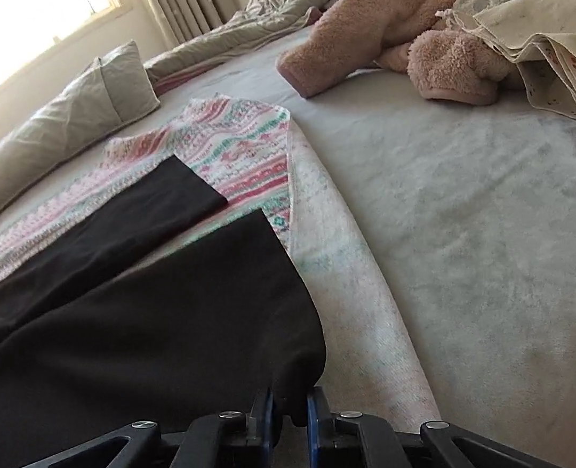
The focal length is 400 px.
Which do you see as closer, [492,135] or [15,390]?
[15,390]

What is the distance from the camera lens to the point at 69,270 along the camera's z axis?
1.250 ft

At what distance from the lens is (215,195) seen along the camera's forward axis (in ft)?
1.27

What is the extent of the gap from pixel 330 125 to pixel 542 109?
0.773ft

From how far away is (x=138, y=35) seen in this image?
2.18 metres

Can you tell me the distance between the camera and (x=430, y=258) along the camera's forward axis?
0.24 metres

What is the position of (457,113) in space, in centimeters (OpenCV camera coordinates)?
(17.5, -13.2, 38.0)

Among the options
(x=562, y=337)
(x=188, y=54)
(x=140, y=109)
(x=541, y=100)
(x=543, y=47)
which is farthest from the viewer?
(x=188, y=54)

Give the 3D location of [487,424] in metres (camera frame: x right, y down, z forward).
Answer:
(0.089, 0.081, 0.145)

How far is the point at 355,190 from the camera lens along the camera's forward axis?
12.78 inches

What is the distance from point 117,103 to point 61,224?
1.502ft

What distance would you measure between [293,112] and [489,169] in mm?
303

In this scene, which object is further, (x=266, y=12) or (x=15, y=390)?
(x=266, y=12)

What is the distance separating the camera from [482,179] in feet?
0.92

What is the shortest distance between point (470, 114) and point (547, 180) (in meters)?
0.14

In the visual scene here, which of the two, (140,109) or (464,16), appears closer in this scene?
(464,16)

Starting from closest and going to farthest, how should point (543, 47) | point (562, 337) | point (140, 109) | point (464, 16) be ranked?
1. point (562, 337)
2. point (543, 47)
3. point (464, 16)
4. point (140, 109)

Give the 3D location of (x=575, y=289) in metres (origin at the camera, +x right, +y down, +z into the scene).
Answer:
(0.159, 0.024, 0.178)

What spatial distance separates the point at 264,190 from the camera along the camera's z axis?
37.3 cm

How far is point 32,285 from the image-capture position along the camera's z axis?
0.40 meters

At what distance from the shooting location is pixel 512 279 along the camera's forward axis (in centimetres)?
20.0

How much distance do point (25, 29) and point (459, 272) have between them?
9.369 ft

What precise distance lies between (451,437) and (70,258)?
44.1 centimetres
